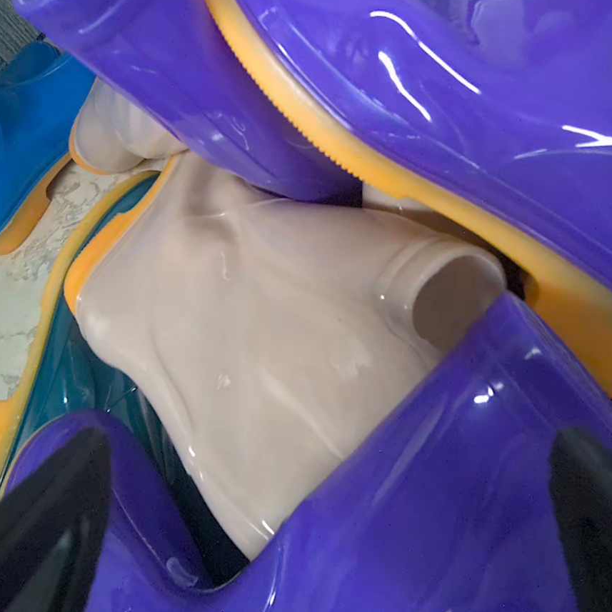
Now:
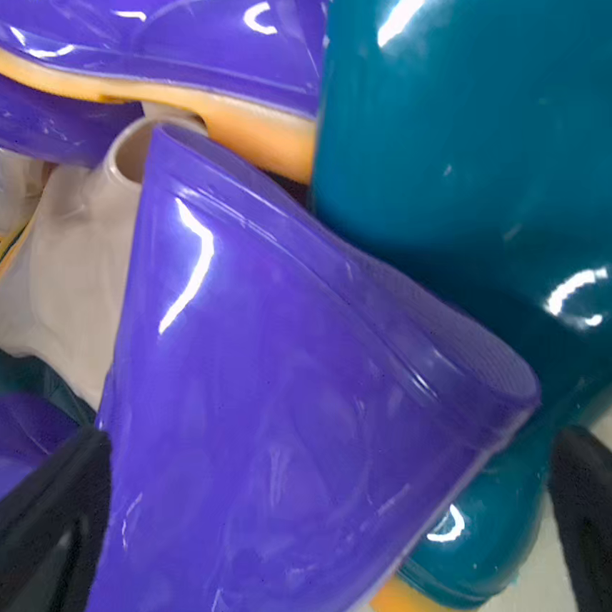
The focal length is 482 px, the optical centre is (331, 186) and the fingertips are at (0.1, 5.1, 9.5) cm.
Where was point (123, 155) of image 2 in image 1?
[423, 292]
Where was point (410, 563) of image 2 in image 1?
out of view
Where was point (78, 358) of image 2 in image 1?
[200, 434]
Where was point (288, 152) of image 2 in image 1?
out of view
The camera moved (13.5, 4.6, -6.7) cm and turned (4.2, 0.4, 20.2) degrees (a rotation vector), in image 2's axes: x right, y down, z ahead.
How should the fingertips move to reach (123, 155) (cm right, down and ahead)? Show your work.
In image 1: (423, 292)
Lens distortion: small
Without the rotation = (423, 292) rotated by (-4.2, -0.4, -20.2) degrees = (459, 290)
Shift in x = 459 - 123 = 336 px
Pixels from centre = 459 - 331 = 128 px
Depth = (focal length × move right - pixels from centre × move ahead) / shift = (482 × 13.5 - 128 × (-6.7)) / 336 = (6507 - (-857.6)) / 336 = 7364.6 / 336 = 21.9 cm
Right of the camera = (x - centre x) × depth / focal length = (123 - 331) × 21.9 / 482 = -9.5 cm
Down from the camera = (y - centre y) × depth / focal length = (155 - 186) × 21.9 / 482 = -1.4 cm
From the fingertips = (right, down, depth) - fingertips = (-9.5, -1.4, 21.9) - (0.1, 5.1, 9.5) = (-9.6, -6.5, 12.4) cm
Would the fingertips close on that exact spot? no
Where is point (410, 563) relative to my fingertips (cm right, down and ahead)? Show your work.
In image 1: out of view, so can't triangulate
Depth ≈ 19.7 cm
Right of the camera ≈ 3.3 cm
Down from the camera ≈ 14.4 cm
From the fingertips = (right, down, depth) - fingertips = (3.3, 14.4, 19.7) - (0.1, 5.1, 9.5) = (3.2, 9.3, 10.2) cm
Would the fingertips close on that exact spot? no
